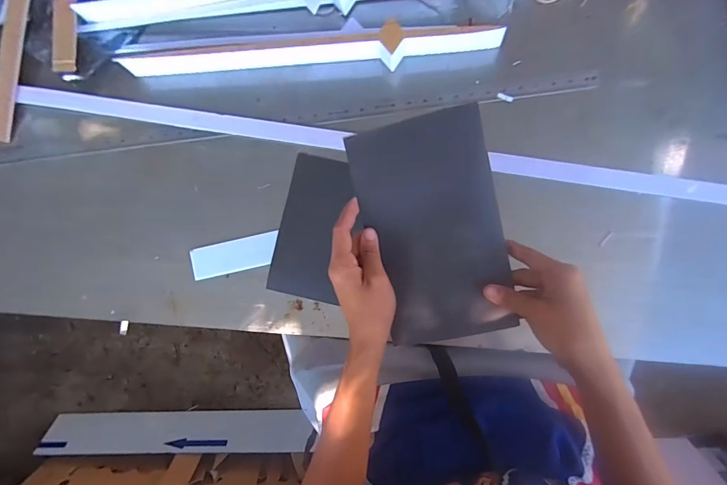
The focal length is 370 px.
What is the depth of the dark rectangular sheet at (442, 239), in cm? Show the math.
Edges: (410, 118), (454, 339)
Actual size ≈ 23.7 cm
Size in the image = √((454 - 410)² + (339 - 118)²) = 225 px
Depth = focal length × actual size / size in the image = 370 × 23.7 / 225 = 39.0 cm
